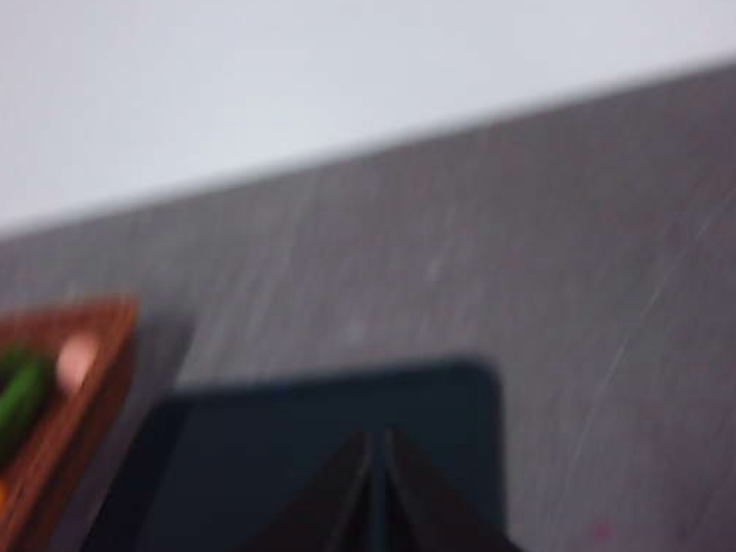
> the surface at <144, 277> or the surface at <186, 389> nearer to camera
The surface at <186, 389>.
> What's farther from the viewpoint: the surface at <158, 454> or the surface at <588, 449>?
The surface at <158, 454>.
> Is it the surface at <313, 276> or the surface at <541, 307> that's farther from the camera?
The surface at <313, 276>.
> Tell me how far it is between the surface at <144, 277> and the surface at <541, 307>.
0.425 metres.
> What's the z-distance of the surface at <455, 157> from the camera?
0.702 metres.
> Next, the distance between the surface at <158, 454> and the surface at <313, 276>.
0.209 metres.
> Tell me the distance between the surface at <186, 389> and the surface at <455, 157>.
0.370 metres.
